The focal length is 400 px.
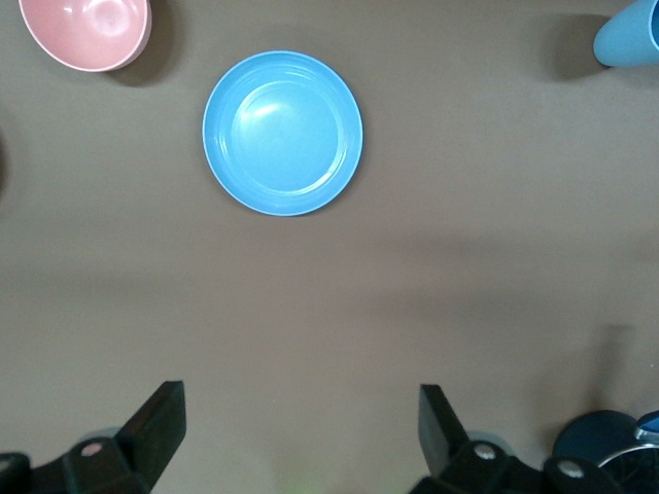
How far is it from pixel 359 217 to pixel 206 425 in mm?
408

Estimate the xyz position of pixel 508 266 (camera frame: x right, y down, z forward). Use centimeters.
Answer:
(25.2, 2.5, 57.0)

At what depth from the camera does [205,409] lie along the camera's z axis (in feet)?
2.032

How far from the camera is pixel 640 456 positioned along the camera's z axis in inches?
21.90

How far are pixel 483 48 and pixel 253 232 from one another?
38.0 cm

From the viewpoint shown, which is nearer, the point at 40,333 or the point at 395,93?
the point at 395,93

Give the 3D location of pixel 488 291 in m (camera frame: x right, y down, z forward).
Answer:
(0.228, 0.063, 0.579)

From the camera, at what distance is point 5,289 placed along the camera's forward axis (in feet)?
1.848

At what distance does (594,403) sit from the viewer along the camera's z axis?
0.630 meters

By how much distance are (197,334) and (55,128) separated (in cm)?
33.4

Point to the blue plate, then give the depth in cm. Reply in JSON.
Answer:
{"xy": [284, 132], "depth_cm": 51.4}

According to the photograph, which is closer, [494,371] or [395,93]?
[395,93]

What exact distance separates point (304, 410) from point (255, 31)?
541mm

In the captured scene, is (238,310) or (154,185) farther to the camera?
(238,310)

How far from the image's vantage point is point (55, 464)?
104 millimetres

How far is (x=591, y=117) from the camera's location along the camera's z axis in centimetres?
52.1

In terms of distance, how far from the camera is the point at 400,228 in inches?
21.79

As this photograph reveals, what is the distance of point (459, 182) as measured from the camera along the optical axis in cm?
53.9
